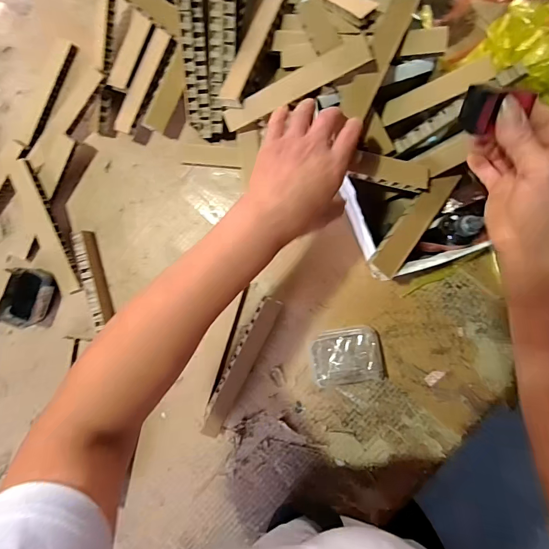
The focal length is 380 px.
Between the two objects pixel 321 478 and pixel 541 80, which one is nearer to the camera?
pixel 541 80

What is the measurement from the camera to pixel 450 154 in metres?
0.450

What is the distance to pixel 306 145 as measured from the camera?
34.5cm

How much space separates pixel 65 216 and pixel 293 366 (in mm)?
400

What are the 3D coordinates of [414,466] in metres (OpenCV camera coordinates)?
(0.180, 0.245, 0.532)

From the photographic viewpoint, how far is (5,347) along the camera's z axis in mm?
580

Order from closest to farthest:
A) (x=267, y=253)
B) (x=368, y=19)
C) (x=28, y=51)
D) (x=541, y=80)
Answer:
(x=267, y=253) → (x=541, y=80) → (x=368, y=19) → (x=28, y=51)

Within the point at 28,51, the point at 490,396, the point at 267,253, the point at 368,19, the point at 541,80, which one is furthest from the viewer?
the point at 28,51

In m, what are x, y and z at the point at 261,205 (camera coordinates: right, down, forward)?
(-0.011, -0.060, 0.321)

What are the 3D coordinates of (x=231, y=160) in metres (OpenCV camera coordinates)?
(-0.062, -0.166, 0.532)

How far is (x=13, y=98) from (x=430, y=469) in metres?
0.821

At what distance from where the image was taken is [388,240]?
0.437m

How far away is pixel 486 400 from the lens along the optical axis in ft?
1.689

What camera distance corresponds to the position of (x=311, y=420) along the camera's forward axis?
53.9 centimetres

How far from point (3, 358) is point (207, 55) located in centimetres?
53.7

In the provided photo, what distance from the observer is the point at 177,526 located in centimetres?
56.4

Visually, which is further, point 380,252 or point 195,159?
point 195,159

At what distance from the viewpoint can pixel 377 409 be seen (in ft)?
1.739

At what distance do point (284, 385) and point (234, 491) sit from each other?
0.159 m

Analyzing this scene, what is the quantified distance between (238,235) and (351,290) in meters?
0.262

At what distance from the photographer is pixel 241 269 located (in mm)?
315

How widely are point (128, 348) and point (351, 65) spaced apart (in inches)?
14.35

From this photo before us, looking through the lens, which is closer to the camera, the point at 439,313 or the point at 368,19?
the point at 368,19
